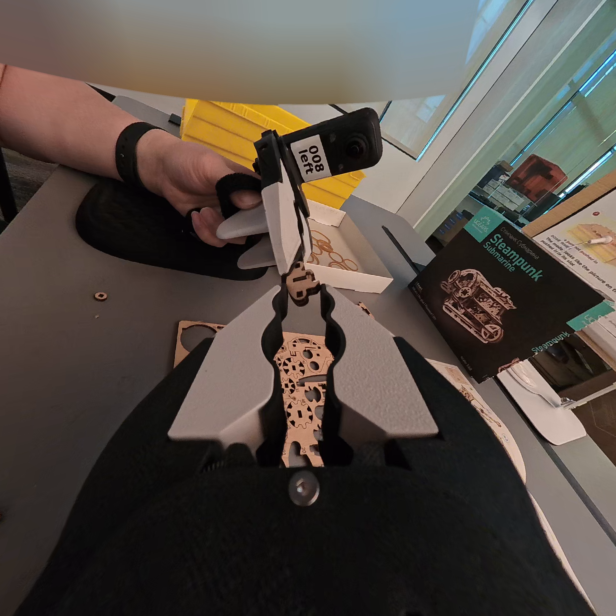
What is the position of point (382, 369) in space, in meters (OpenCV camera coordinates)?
(0.023, 0.019, 0.081)

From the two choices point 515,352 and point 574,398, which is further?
point 574,398

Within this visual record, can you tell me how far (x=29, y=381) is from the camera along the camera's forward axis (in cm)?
14.9

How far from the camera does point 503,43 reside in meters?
2.454

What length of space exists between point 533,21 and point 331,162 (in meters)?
3.863

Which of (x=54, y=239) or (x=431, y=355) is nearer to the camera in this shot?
(x=54, y=239)

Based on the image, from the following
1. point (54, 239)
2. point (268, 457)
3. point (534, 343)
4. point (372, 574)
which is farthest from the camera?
point (534, 343)

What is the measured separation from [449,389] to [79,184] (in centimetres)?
37.5

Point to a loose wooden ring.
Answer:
(100, 296)

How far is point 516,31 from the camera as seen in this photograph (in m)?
2.404

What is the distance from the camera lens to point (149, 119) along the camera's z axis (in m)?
0.449

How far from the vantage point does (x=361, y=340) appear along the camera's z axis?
0.306ft

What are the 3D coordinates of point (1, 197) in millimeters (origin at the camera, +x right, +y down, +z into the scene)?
(-753, -271, 636)

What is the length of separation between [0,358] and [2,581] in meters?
0.108

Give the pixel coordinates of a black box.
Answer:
[493,300]

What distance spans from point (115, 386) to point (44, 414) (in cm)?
3.3

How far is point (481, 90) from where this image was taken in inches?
106.50

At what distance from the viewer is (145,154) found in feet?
0.773

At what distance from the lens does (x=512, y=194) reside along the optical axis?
9.762 feet
